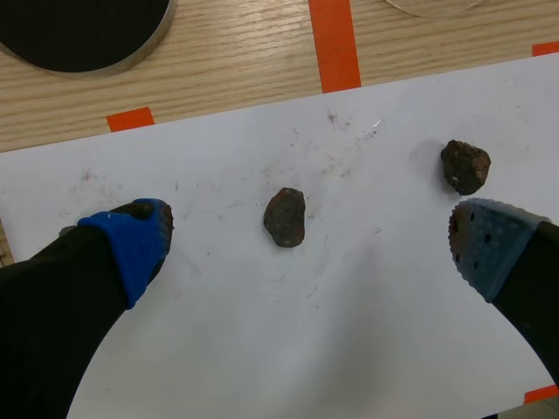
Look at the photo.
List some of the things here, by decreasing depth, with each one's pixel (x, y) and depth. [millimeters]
1. white paper sheet: [309, 271]; 183 mm
2. dark brown rock: [466, 166]; 167 mm
3. dark brown rock: [284, 219]; 162 mm
4. black round disc: [65, 36]; 142 mm

